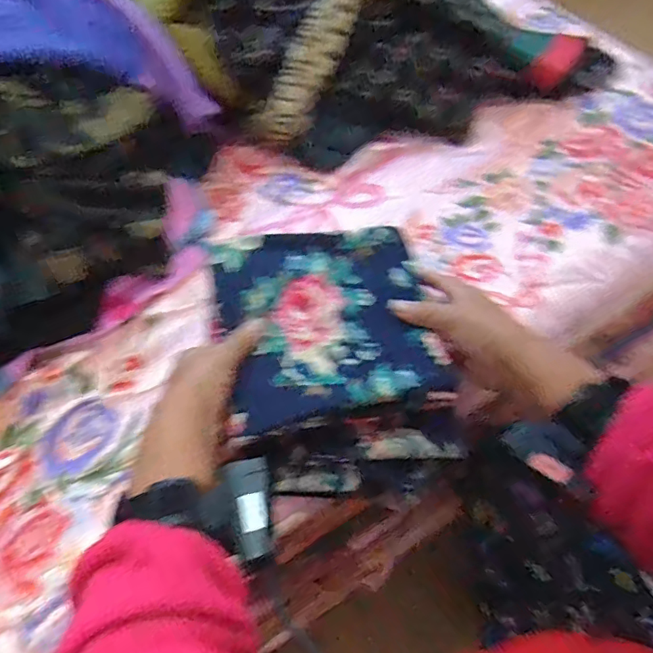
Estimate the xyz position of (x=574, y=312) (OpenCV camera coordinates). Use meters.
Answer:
(0.260, -0.014, 0.554)

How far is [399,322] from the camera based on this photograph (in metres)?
0.483

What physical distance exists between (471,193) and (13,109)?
1.657ft

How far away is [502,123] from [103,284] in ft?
1.801

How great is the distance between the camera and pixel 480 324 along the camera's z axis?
1.481 feet

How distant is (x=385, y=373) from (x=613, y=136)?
1.646 ft

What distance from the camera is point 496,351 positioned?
440 millimetres

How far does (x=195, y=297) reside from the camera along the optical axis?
0.587 meters

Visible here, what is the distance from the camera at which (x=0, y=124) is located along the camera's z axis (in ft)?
1.616

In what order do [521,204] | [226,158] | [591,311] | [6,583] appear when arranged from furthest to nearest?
[226,158]
[521,204]
[591,311]
[6,583]

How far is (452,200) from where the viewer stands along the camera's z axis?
2.153 ft

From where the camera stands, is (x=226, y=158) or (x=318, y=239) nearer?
(x=318, y=239)

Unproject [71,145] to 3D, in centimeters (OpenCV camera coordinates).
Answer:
(-25.1, -17.8, 51.9)

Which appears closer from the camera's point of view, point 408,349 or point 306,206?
point 408,349

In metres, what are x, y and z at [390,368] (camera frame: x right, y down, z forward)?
(0.055, 0.036, 0.452)

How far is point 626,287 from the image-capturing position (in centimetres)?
59.0

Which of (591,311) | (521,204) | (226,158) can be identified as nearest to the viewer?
(591,311)

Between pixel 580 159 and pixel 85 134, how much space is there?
1.915ft

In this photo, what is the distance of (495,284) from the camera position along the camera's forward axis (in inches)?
22.70

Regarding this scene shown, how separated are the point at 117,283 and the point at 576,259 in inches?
19.94

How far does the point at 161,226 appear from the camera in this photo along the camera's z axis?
0.610 m

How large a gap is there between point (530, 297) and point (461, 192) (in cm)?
17.8

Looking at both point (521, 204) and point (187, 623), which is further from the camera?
point (521, 204)
